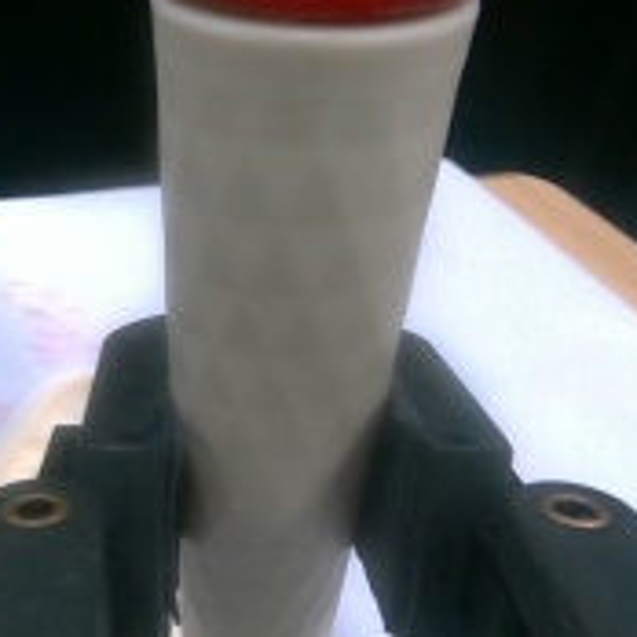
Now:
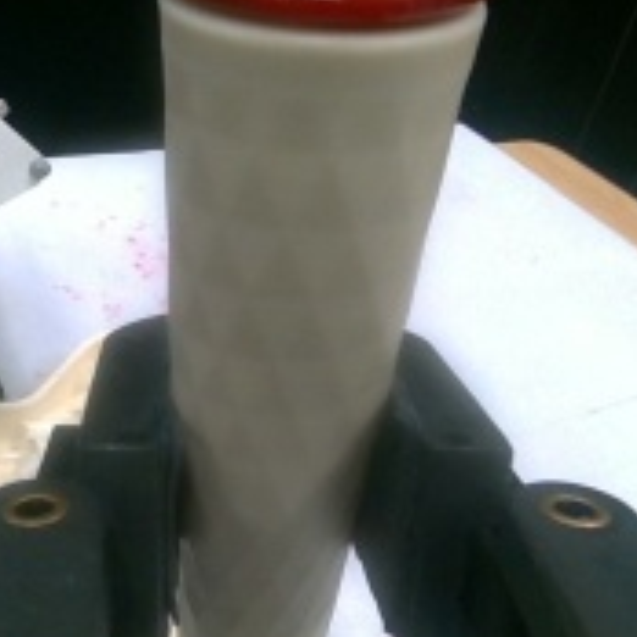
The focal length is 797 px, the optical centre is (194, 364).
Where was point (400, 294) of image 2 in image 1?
on the gripper
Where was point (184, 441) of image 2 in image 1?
on the gripper
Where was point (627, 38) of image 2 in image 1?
[631, 50]
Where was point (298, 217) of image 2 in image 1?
moved
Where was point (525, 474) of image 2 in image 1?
hidden
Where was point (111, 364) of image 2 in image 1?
on the gripper
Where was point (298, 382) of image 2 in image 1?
moved
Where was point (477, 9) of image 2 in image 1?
on the gripper
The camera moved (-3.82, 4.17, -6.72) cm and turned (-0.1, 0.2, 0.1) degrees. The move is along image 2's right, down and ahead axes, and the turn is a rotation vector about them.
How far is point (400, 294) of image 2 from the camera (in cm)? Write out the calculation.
Same point in image 1: it moves with the camera, so can't triangulate
Depth ≈ 7.7 cm
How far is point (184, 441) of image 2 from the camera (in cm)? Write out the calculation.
Same point in image 1: it moves with the camera, so can't triangulate
Depth ≈ 9.0 cm
